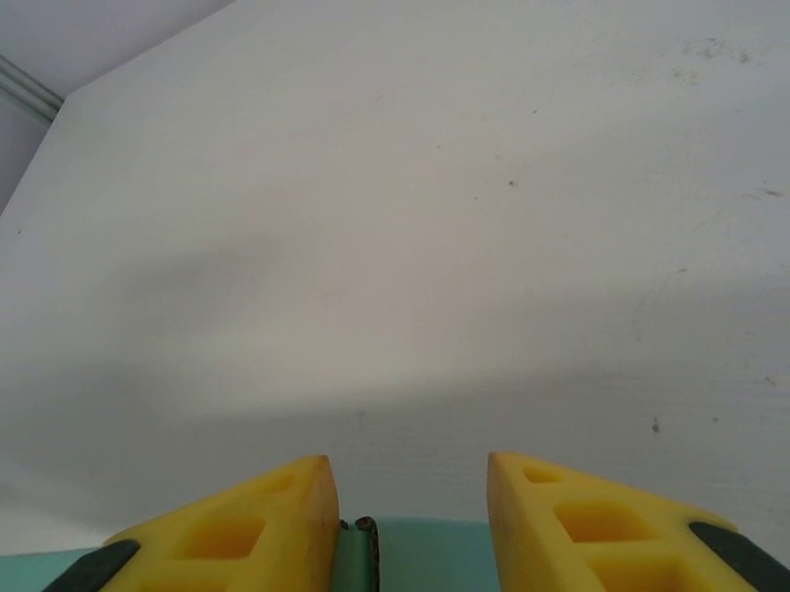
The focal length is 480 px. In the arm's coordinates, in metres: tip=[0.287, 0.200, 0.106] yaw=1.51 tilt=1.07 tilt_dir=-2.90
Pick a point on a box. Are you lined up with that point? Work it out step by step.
Box: pixel (426, 555)
Going straight down, the gripper lands at: (532, 522)
Offset right in the image ≈ -0.041 m
Offset up in the image ≈ -0.010 m
Image right, in the arm's axes = (cos(yaw), sin(yaw)) = (cos(1.51), sin(1.51)) = (0.061, 0.998)
Image up, in the arm's axes = (-sin(yaw), cos(yaw)) = (-0.998, 0.061)
Move = offset right × image right + offset up × image up = -0.041 × (0.061, 0.998) + (-0.010) × (-0.998, 0.061) = (0.007, -0.042) m
New position = tip + move = (0.287, 0.200) + (0.007, -0.042) = (0.294, 0.158) m
Length of the move = √(0.007² + (-0.042)²) = 0.043 m
Lined up (within 0.02 m)? 0.043 ≥ 0.02, so no
